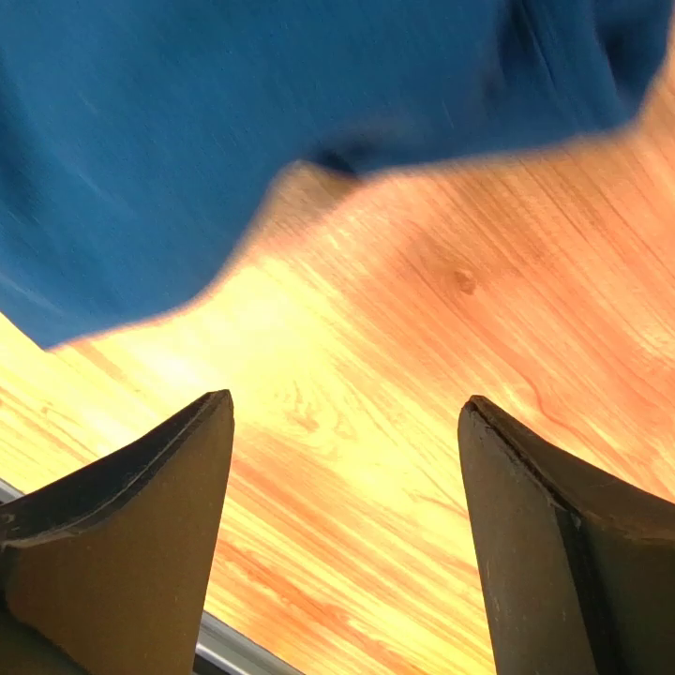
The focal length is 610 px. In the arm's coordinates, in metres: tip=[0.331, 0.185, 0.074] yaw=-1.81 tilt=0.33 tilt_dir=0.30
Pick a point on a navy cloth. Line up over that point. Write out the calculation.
Navy cloth: at (67, 132)
Spot straight below the gripper: (376, 286)
Offset right in the image: about -0.089 m
Offset up in the image: about 0.050 m
Image right, in the arm's axes = (cos(yaw), sin(yaw)) = (cos(-1.81), sin(-1.81)) = (-0.237, -0.972)
Image up, in the arm's axes = (-sin(yaw), cos(yaw)) = (0.972, -0.237)
Move = offset right * image right + offset up * image up = -0.089 * (-0.237, -0.972) + 0.050 * (0.972, -0.237) = (0.070, 0.075) m
New position = tip + move = (0.331, 0.185) + (0.070, 0.075) = (0.401, 0.260) m
Length of the move = sqrt(0.070^2 + 0.075^2) = 0.103 m
Lined up before the move (within 0.02 m)? 0.103 >= 0.02, so no
